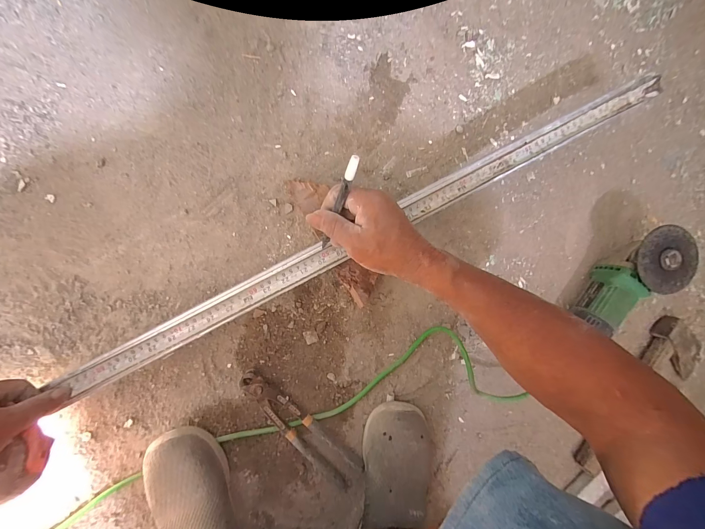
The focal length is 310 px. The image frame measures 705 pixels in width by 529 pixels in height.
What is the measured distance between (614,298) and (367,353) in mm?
374

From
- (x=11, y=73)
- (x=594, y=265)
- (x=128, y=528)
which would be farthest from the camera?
(x=594, y=265)

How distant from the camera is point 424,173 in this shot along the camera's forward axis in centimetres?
45.7

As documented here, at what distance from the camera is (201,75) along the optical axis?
0.403 meters

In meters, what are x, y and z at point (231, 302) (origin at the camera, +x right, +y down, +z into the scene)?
(-0.148, 0.047, 0.371)

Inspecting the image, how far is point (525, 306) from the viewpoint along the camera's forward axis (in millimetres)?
270

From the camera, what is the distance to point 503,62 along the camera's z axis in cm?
47.2

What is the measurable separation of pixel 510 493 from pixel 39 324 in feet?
1.766

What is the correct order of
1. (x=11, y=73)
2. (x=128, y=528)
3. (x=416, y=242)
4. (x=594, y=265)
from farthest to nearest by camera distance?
(x=594, y=265) > (x=128, y=528) > (x=11, y=73) > (x=416, y=242)

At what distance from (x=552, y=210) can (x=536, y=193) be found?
4.1 cm

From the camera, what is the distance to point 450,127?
0.462 meters

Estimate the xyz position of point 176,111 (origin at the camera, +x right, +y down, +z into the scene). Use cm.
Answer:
(-22.9, -19.8, 39.7)

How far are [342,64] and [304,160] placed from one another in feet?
0.475

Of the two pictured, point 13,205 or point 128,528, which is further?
point 128,528

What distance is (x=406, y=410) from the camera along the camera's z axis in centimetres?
43.1

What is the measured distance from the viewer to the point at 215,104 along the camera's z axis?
40.7cm

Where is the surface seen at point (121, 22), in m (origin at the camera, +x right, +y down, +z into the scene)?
(-0.291, -0.304, 0.385)

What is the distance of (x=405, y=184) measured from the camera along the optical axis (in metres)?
0.451

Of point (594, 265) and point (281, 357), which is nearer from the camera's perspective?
point (281, 357)

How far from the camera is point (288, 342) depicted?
0.440 m

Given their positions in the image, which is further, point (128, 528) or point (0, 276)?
point (128, 528)

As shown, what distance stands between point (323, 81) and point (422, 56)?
0.152 metres

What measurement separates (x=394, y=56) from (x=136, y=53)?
341mm
